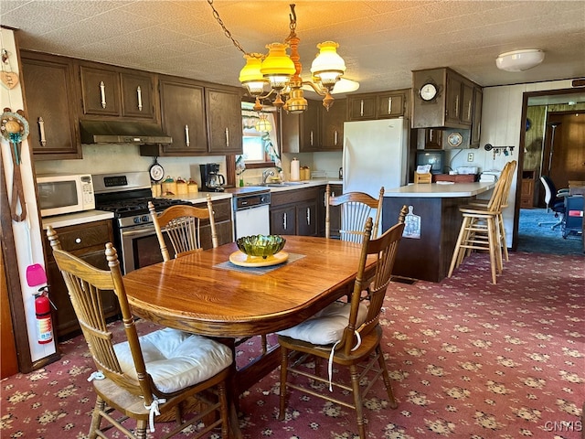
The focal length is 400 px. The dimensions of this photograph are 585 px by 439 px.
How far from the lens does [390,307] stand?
10.9 ft

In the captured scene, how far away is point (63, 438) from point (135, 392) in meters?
0.79

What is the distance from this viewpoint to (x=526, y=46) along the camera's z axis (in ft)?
10.0

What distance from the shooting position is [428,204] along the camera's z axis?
152 inches

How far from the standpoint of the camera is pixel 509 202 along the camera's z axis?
200 inches

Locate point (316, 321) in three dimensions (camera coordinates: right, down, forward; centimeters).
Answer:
(11, 48, 189)

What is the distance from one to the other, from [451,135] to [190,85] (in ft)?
10.6

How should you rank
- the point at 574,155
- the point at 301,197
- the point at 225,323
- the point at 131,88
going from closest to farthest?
the point at 225,323, the point at 131,88, the point at 301,197, the point at 574,155

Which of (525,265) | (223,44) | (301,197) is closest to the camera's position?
(223,44)

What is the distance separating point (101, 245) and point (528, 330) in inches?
126

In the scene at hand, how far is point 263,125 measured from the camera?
4852mm

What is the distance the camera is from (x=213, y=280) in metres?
1.83

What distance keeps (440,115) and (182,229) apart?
9.08 feet

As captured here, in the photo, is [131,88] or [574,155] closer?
[131,88]

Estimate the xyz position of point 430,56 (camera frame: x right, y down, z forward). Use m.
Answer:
(1.15, -1.35, 3.31)

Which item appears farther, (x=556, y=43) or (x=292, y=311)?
(x=556, y=43)

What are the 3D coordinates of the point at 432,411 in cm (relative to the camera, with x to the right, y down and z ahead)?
(71, 96, 201)

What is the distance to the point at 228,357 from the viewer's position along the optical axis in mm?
1675

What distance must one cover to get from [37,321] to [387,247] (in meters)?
2.24

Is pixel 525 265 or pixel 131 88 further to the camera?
pixel 525 265

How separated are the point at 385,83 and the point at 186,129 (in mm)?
2319

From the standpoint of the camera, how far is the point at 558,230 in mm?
6395

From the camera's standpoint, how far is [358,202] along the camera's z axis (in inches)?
110
